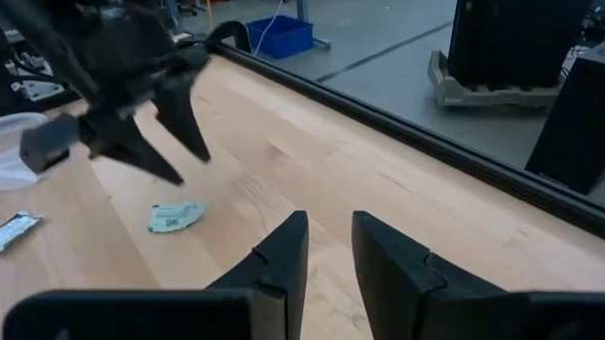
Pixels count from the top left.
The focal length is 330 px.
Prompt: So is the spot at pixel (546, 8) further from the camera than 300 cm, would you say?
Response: No.

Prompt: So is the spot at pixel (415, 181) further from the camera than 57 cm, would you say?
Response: No.

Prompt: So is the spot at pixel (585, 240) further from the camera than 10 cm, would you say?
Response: Yes.

